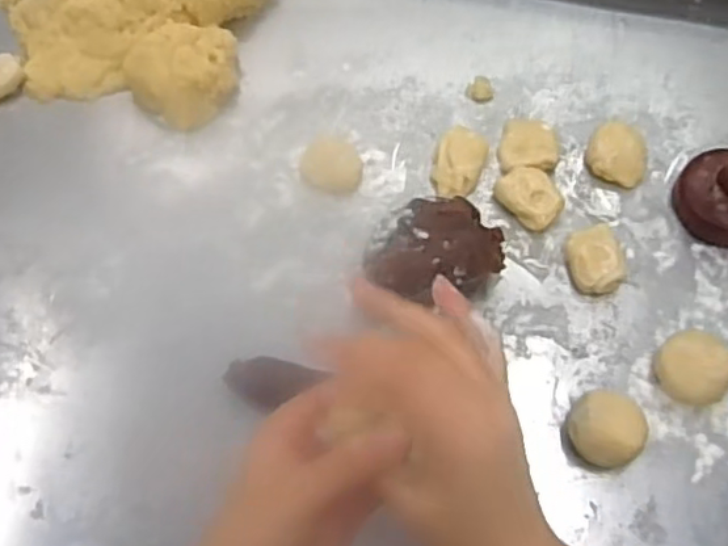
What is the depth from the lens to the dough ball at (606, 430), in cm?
44.9
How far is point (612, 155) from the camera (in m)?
0.532
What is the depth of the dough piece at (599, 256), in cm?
50.5
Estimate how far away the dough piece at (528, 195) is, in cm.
52.6
